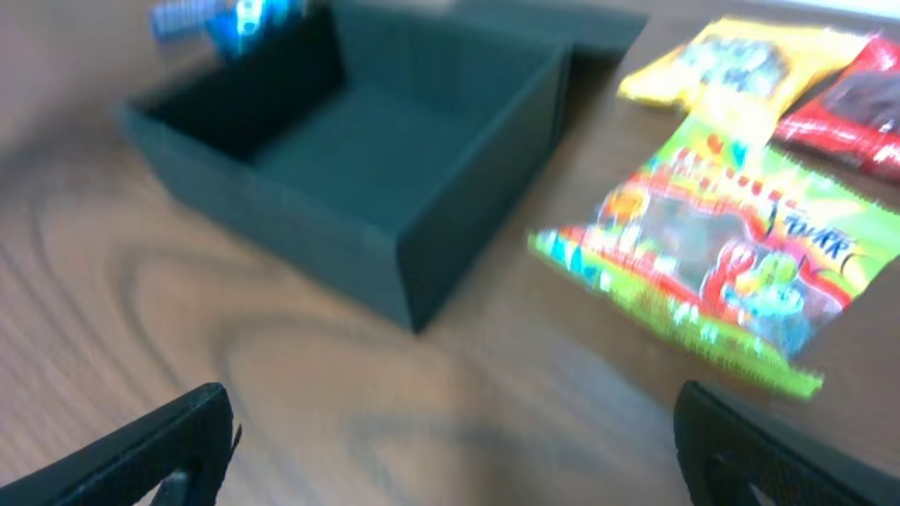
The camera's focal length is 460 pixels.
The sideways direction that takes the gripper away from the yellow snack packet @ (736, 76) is left.
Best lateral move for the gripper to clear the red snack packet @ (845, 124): left.
